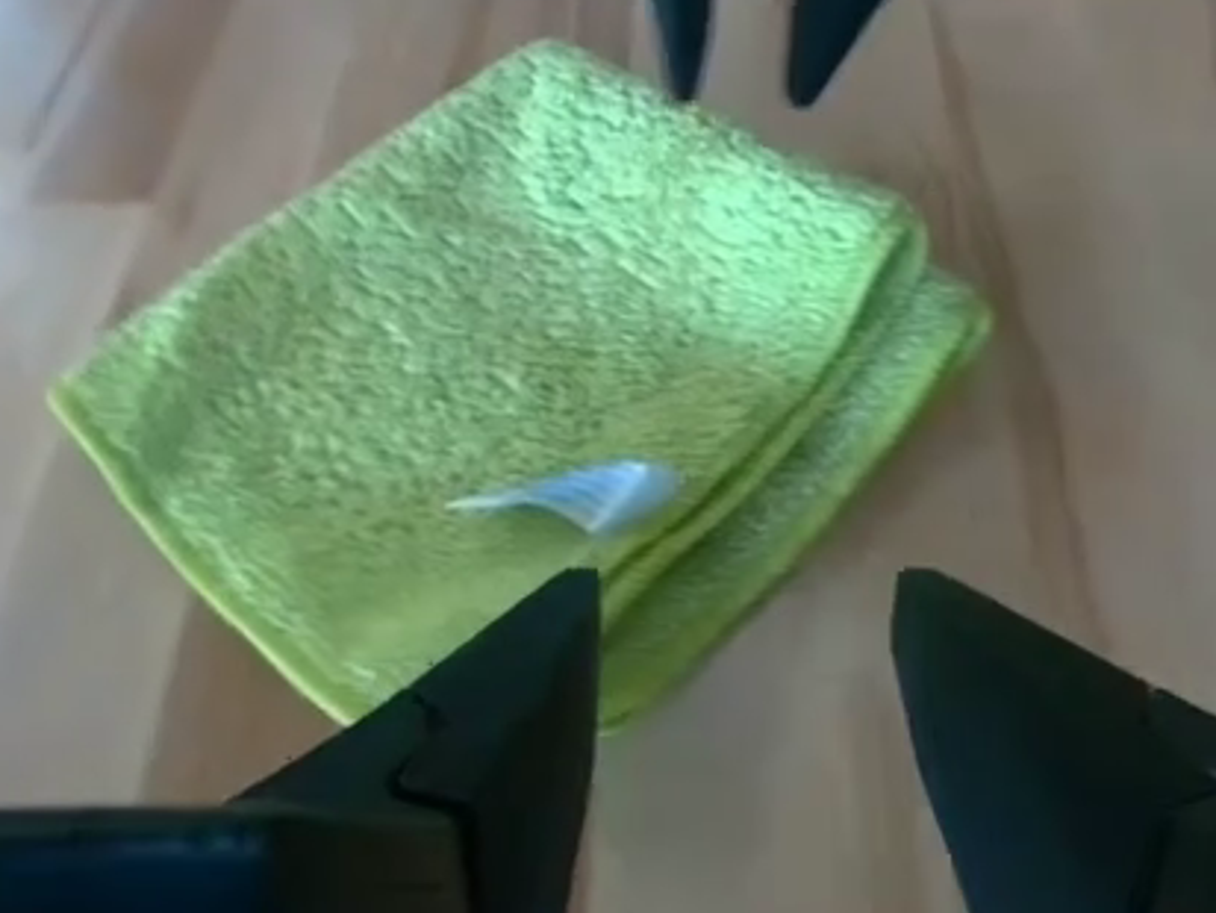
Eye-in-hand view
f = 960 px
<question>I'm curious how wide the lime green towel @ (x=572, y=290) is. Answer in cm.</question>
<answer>16.4 centimeters</answer>
